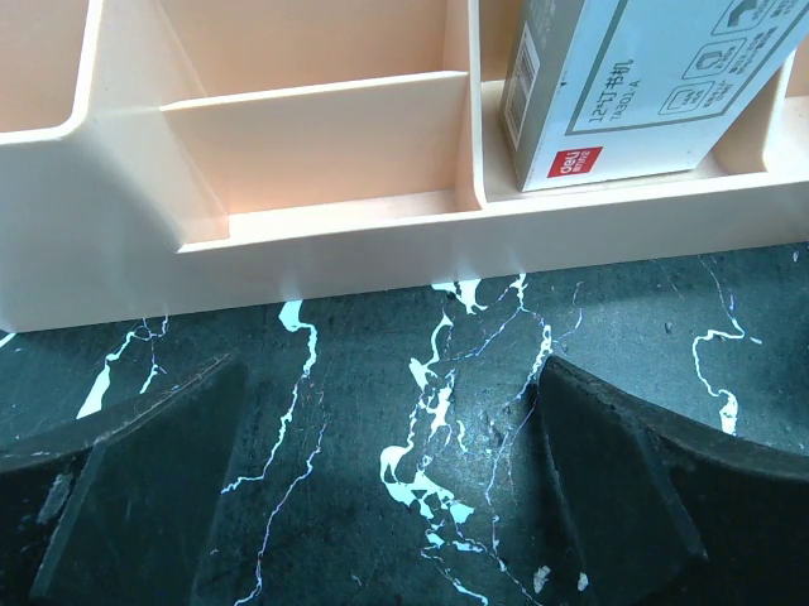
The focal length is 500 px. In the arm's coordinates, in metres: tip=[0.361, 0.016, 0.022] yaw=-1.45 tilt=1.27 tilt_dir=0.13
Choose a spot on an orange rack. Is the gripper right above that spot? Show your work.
Orange rack: at (316, 139)
Where the gripper would land: (389, 378)
Offset right in the image ≈ -0.020 m
Offset up in the image ≈ 0.056 m
Image right, in the arm's axes = (cos(yaw), sin(yaw)) = (cos(-1.45), sin(-1.45)) = (0.121, -0.993)
Image up, in the arm's axes = (-sin(yaw), cos(yaw)) = (0.993, 0.121)
Move = offset right × image right + offset up × image up = -0.020 × (0.121, -0.993) + 0.056 × (0.993, 0.121) = (0.053, 0.027) m
Target = tip + move = (0.361, 0.016) + (0.053, 0.027) = (0.414, 0.043) m
Distance to move = √(0.053² + 0.027²) = 0.059 m
Lined up (within 0.02 m)? 0.059 ≥ 0.02, so no
